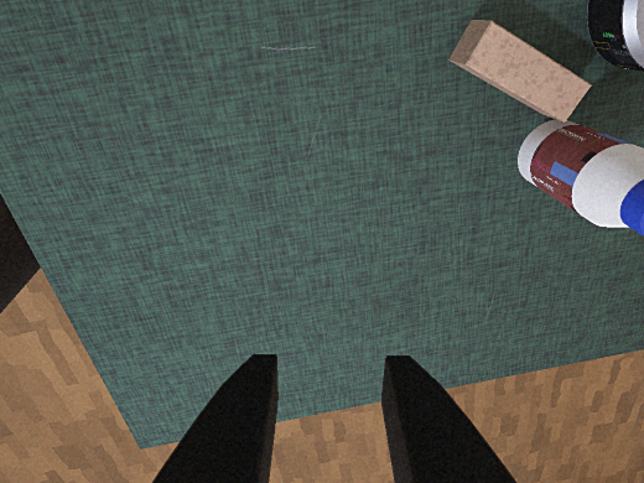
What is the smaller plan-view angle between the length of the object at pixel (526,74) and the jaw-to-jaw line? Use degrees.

25°

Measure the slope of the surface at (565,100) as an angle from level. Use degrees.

0°

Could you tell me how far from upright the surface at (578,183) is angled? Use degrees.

0°

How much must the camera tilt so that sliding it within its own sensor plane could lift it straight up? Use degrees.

59°

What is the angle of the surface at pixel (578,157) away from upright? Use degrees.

0°

